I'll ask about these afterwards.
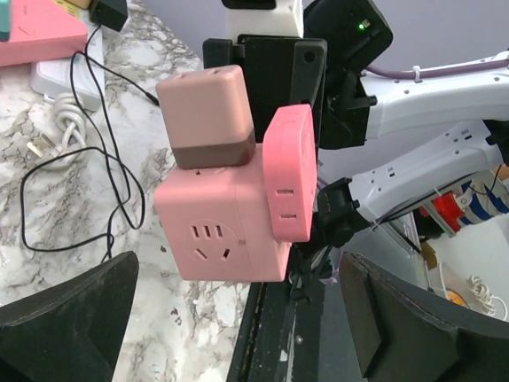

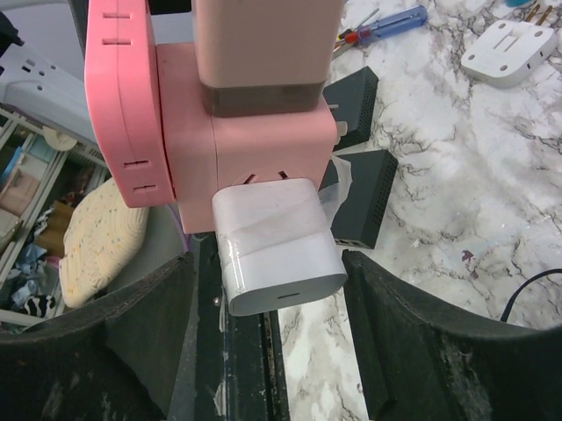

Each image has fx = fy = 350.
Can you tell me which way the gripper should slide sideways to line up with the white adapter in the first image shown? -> Left.
